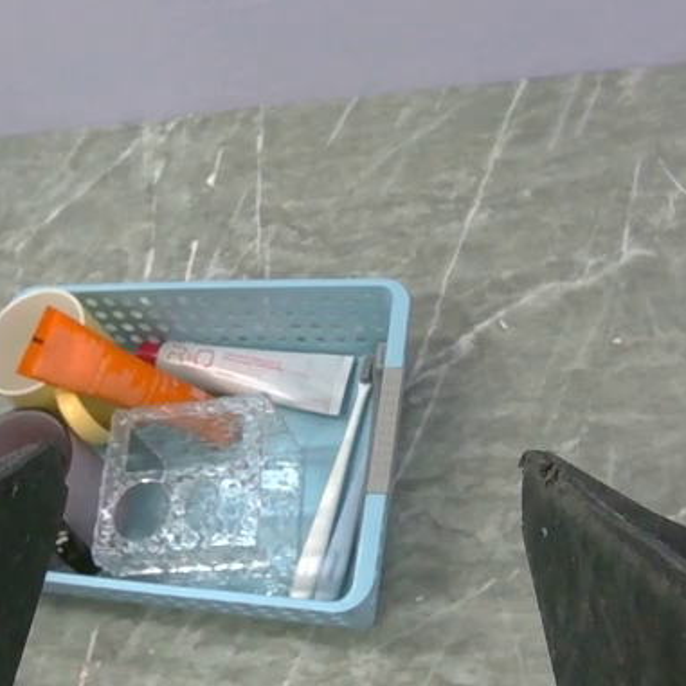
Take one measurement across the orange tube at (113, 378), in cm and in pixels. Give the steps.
Actual span ~ 9.2 cm
Edge pixels: (32, 338), (164, 404)
Apparent span = sqrt((164 - 32)**2 + (404 - 338)**2) = 148 px
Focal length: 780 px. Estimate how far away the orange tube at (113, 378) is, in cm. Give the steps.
Depth = focal length * actual span / apparent span = 780 * 9.2 / 148 = 48.5 cm
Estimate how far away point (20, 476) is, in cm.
13.0
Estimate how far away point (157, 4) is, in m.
0.67
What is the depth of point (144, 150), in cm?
75.2
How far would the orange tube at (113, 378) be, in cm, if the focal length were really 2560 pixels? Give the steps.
Depth = focal length * actual span / apparent span = 2560 * 9.2 / 148 = 159.1 cm
